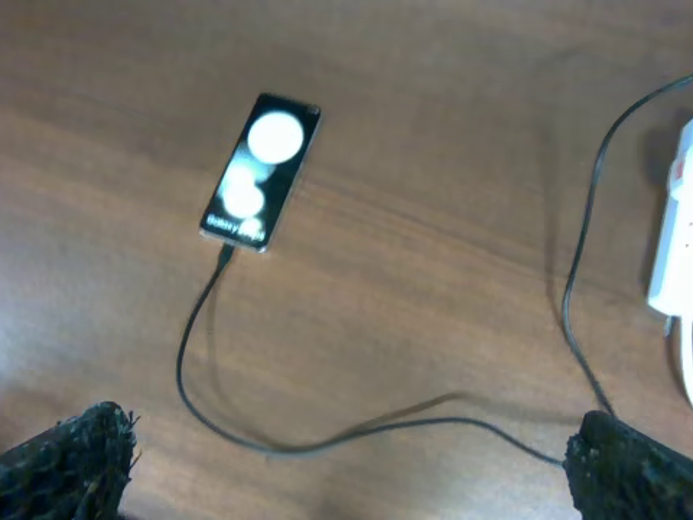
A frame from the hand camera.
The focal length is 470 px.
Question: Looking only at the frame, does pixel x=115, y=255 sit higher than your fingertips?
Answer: yep

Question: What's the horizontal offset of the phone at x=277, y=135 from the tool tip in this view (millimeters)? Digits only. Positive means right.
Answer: -83

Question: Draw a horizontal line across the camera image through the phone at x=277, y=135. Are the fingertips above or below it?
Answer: below

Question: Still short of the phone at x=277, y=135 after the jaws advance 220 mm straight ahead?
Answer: yep

